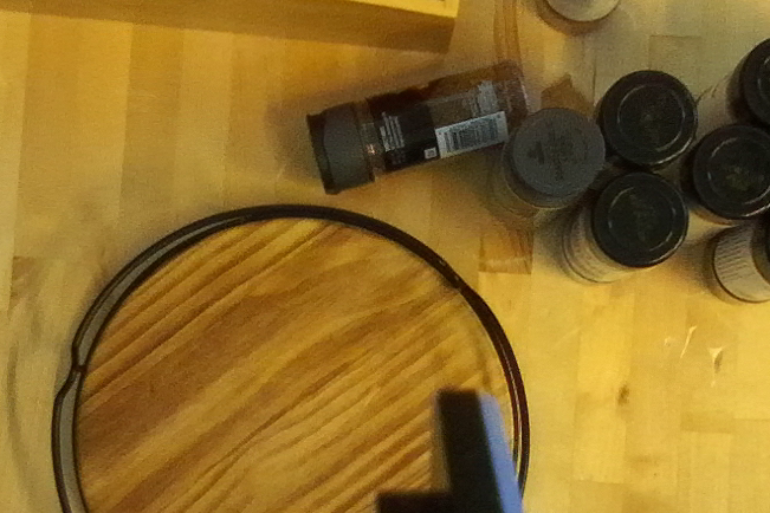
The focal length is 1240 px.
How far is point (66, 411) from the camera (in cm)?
66.2
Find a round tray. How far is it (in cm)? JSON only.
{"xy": [272, 339], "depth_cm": 64.7}
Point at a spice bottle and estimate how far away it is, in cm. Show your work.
Location: (446, 117)
Endpoints: (315, 156), (524, 93)
Size in pixels = sqrt((524 - 315)**2 + (156 - 93)**2) = 218 px
Actual size ~ 11.1 cm
Distance from the camera = focal length * actual size / size in pixels = 1240 * 11.1 / 218 = 63.1 cm
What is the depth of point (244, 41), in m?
0.678
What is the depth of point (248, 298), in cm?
64.8
